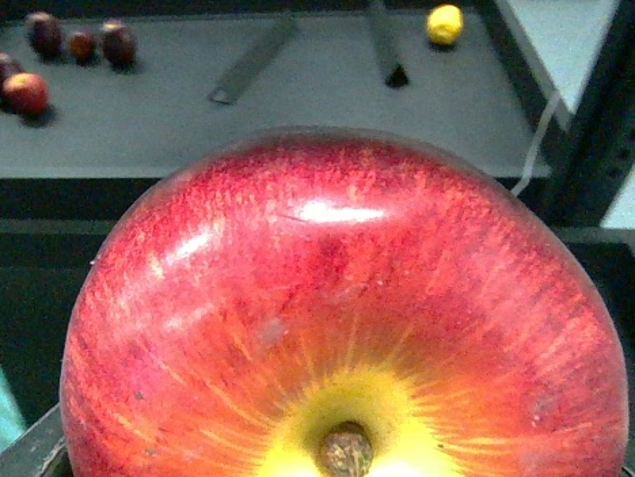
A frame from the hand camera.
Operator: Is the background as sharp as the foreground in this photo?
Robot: No, the background is blurry while the foreground is in clearer focus.
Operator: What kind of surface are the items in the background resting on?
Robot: They are resting on a flat grey surface with dark edges.
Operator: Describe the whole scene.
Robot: A large red apple with a yellow patch around its stem fills the foreground. Behind it is a grey surface holding several dark red round items, two dark elongated objects and a small yellow round item. A pale cable hangs near the dark frame on the right.
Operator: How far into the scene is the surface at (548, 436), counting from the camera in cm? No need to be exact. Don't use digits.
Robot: six centimetres
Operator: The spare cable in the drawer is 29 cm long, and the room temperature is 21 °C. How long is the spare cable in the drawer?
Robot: 29 cm
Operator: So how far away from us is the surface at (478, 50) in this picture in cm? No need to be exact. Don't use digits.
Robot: one hundred twelve centimetres
